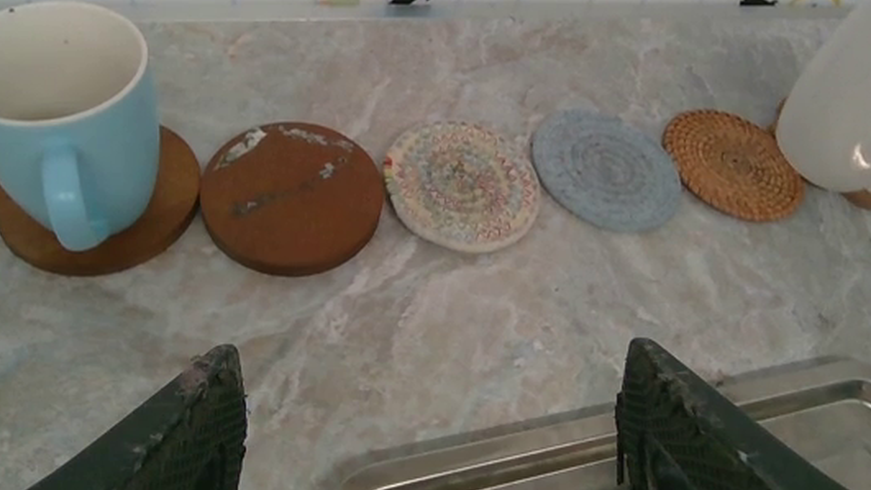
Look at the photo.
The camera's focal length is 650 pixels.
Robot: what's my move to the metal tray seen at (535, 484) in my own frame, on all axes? right: 5.3 centimetres; down: 21.1 centimetres; forward: 13.2 centimetres
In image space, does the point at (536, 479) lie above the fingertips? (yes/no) no
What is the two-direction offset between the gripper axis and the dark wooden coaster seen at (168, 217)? left: 14.6 centimetres; down: 12.4 centimetres
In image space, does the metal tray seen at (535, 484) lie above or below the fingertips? below
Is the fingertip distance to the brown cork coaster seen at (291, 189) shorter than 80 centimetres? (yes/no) yes
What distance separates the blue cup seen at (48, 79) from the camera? approximately 32.5 centimetres
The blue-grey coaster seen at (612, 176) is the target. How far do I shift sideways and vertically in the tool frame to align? right: 13.0 centimetres; down: 14.7 centimetres
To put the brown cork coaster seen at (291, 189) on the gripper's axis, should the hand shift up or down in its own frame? down
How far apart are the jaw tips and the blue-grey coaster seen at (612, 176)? approximately 37.8 centimetres
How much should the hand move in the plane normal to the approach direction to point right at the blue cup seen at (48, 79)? left: 19.3 centimetres; down: 4.2 centimetres
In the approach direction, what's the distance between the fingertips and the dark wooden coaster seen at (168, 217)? approximately 23.4 centimetres
